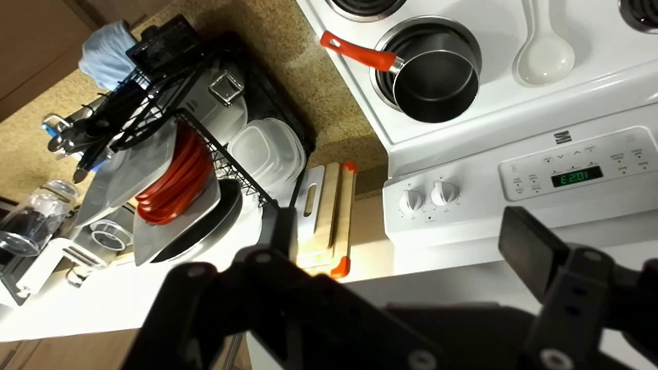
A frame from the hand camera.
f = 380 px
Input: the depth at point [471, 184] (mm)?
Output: About 771 mm.
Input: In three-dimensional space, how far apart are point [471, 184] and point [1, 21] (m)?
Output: About 1.848 m.
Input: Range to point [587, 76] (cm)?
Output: About 76.0 cm.
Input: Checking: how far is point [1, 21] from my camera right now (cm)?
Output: About 148.3 cm.
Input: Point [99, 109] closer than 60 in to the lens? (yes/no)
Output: Yes.
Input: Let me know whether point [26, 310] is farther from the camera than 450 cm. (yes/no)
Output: No.
